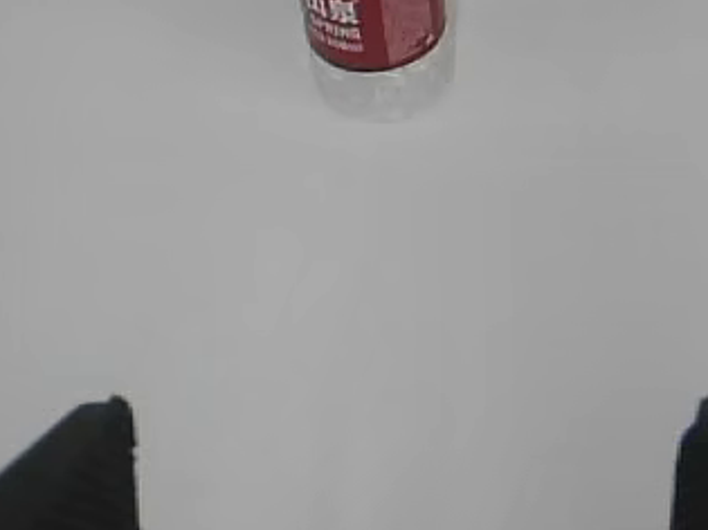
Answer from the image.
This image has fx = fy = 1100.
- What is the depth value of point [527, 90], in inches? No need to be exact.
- 19 inches
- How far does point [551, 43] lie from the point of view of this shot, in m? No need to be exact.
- 0.50 meters
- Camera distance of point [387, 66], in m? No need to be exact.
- 0.45 meters
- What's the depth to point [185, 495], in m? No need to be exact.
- 0.39 meters
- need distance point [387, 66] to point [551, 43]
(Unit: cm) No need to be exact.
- 9 centimeters
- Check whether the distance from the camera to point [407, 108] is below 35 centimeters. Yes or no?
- no
